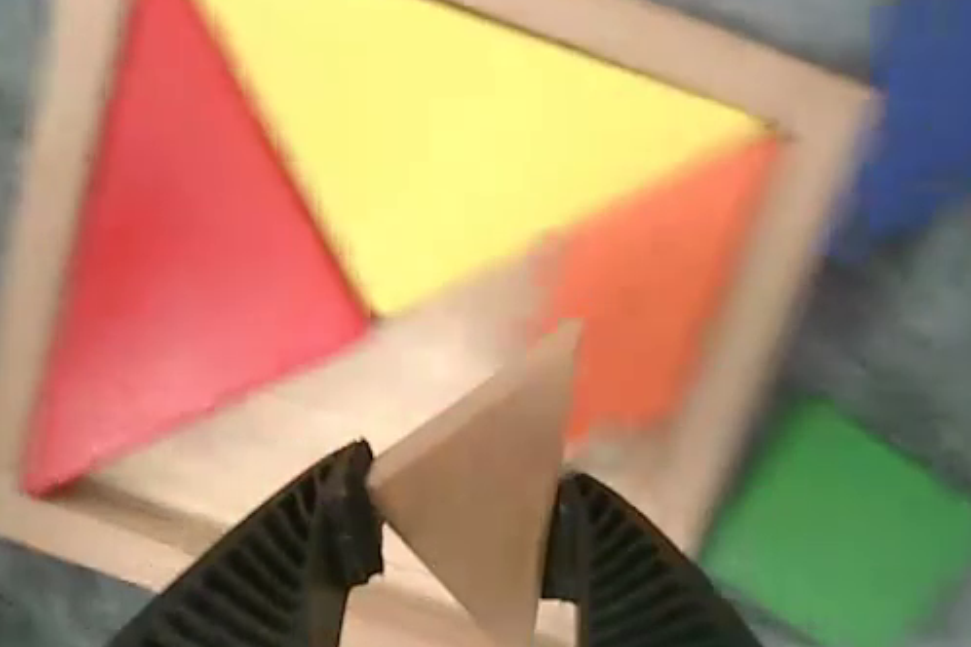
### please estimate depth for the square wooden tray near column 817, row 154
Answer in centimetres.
14.0 cm

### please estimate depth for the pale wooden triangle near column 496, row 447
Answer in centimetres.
11.1 cm

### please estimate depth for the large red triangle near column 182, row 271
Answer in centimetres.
15.3 cm

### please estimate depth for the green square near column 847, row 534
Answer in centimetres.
16.0 cm

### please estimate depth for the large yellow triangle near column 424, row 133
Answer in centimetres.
14.4 cm

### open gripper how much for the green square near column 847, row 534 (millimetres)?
45 mm

